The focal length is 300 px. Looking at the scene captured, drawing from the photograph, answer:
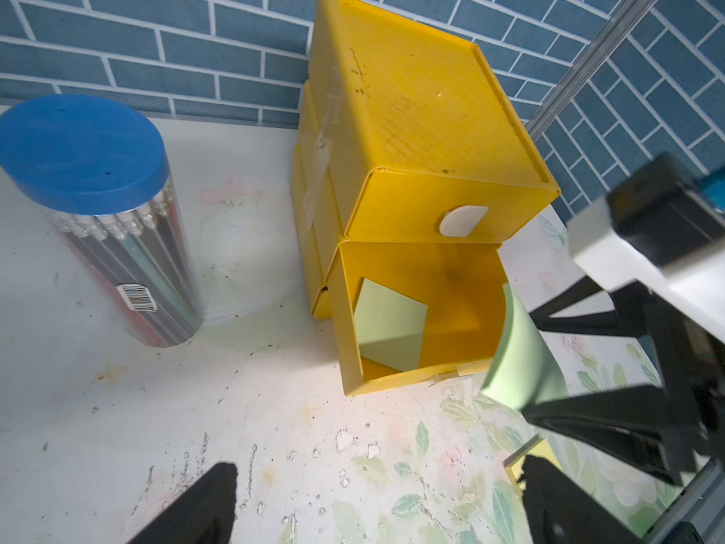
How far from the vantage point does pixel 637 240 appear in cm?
11.9

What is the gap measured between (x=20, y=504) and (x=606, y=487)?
636 millimetres

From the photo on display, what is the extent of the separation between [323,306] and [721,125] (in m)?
0.708

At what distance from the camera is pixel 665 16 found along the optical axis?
1.787 feet

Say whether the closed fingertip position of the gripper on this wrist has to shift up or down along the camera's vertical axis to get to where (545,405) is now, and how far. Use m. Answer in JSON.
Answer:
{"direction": "down", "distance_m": 0.021}

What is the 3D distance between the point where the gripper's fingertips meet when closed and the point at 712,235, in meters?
0.146

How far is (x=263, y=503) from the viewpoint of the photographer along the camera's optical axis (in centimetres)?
27.4

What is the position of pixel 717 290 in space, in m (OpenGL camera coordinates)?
(0.146, -0.007, -0.116)

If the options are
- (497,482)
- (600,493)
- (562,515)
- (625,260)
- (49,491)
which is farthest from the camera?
(600,493)

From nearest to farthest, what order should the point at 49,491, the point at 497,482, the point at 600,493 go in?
the point at 49,491 < the point at 497,482 < the point at 600,493

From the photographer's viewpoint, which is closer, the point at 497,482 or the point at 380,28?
the point at 380,28

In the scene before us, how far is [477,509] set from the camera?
0.327 meters

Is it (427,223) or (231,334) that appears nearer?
(427,223)

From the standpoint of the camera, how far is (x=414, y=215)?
247 mm

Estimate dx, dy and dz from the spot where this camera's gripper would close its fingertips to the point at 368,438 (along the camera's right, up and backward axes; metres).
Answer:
(0.002, -0.117, -0.236)

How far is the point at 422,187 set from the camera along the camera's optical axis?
0.222 m

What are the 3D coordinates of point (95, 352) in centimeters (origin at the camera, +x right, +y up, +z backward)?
(-24.8, -7.0, -29.5)

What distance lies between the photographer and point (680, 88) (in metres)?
0.532

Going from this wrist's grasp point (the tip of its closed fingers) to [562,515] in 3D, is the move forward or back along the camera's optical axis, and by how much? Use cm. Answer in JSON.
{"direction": "back", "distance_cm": 2.5}

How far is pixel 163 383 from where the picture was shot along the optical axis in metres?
0.298

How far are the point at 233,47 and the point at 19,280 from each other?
356mm

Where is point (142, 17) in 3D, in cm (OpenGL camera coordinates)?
(-25.6, 28.0, -39.3)

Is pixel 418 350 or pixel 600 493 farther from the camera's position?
pixel 600 493

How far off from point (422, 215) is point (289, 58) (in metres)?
0.374

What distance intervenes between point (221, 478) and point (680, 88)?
838mm

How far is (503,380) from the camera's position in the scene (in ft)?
0.579

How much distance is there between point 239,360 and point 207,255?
127mm
